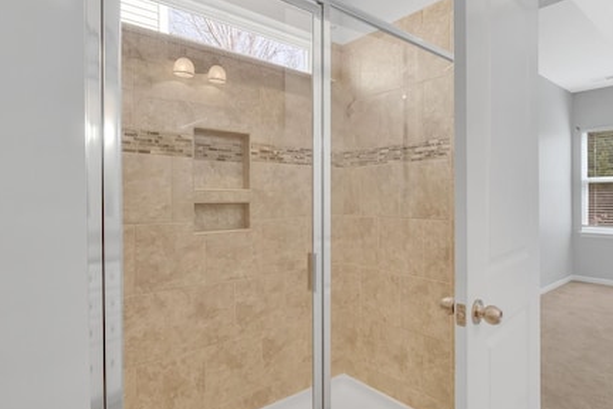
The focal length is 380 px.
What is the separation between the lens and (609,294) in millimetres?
4287

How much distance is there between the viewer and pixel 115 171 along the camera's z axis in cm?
99

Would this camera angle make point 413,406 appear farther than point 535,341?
Yes

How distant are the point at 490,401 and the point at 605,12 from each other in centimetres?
373

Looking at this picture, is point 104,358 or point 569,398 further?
point 569,398

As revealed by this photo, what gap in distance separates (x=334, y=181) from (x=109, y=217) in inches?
34.6

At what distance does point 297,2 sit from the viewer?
4.64 feet

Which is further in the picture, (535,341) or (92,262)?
(535,341)

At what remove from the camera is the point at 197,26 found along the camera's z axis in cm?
160

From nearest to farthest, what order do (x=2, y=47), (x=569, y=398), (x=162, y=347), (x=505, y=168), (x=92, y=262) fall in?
(x=2, y=47)
(x=92, y=262)
(x=505, y=168)
(x=162, y=347)
(x=569, y=398)

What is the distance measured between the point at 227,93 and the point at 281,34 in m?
0.36

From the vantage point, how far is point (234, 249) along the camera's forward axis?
6.08ft

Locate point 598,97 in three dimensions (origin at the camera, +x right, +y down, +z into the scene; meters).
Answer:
(3.92, -1.44, 4.74)

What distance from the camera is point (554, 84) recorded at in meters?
4.58

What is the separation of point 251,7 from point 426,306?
64.4 inches

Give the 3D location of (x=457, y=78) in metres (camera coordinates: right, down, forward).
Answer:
(0.39, -0.32, 0.94)

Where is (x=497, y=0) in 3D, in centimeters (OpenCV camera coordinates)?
(58, -62, 109)

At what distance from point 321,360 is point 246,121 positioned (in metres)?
1.11

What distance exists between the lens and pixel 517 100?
4.03ft

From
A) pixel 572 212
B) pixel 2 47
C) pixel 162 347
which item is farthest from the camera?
pixel 572 212

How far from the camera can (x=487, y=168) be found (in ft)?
3.39

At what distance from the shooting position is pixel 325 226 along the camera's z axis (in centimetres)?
154

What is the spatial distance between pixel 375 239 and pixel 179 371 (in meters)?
1.11
